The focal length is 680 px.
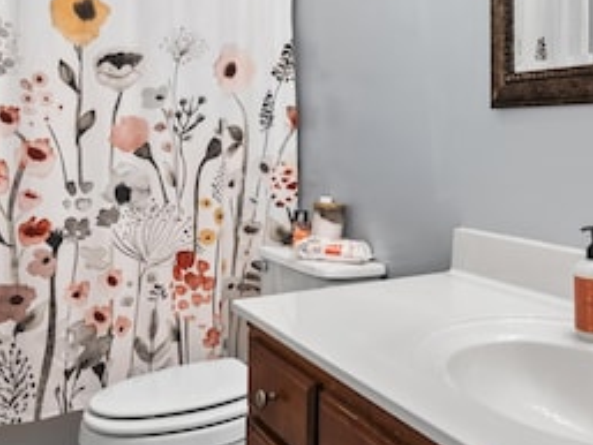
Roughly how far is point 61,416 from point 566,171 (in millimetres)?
1752

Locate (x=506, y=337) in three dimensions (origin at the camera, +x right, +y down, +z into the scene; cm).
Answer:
(35, 19, 111)

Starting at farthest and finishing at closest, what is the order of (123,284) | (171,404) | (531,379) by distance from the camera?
(123,284) → (171,404) → (531,379)

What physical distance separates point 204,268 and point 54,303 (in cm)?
43

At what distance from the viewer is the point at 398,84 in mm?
1776

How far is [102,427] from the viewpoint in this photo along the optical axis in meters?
1.78

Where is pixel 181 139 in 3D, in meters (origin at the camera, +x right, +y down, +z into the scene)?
(-0.35, -0.27, 2.16)

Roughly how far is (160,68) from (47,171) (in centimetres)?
44

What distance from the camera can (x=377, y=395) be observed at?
89cm

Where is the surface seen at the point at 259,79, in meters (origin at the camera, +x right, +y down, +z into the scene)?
(-0.12, -0.48, 2.25)

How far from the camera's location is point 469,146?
1.52 metres

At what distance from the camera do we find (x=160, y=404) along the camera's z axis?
1.83 m

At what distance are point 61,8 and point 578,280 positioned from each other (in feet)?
5.32

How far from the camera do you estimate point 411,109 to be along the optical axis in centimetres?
173

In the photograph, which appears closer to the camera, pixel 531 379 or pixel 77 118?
pixel 531 379

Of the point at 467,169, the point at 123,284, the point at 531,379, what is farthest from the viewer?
the point at 123,284

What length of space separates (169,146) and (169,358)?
658 mm

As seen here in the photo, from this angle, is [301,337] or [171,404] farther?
[171,404]

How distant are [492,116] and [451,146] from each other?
172 millimetres

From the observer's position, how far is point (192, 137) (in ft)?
7.14

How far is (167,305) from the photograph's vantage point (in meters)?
2.23

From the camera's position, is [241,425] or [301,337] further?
[241,425]

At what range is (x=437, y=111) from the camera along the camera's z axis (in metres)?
1.63
